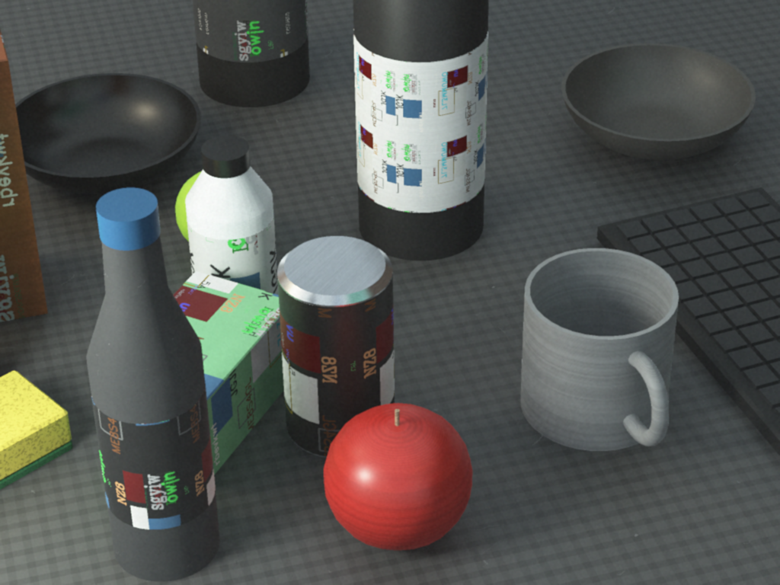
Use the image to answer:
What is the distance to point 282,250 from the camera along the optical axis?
1.26 m

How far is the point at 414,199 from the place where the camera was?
121.5 cm

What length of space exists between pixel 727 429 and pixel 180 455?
1.136ft

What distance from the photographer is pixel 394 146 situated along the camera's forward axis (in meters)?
1.19

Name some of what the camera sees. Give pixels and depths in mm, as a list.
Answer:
- mug [598, 371]: 1050 mm
- bottle [150, 403]: 927 mm

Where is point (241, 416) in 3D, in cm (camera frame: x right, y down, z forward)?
(-8.9, 7.4, 108.6)

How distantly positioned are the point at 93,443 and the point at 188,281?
0.12 m

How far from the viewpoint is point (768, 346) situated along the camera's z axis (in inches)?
44.77

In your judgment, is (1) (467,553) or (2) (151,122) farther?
(2) (151,122)

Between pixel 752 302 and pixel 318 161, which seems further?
pixel 318 161

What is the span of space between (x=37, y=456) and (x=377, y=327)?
22.0cm

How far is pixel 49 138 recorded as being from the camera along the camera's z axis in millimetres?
1359

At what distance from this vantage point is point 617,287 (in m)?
1.12

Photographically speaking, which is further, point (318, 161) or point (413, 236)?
point (318, 161)

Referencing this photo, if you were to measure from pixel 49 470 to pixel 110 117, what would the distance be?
38.6cm

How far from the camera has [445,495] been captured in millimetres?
982

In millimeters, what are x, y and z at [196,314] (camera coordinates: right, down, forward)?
(-118, 13, 1102)

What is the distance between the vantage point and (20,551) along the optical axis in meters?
1.02
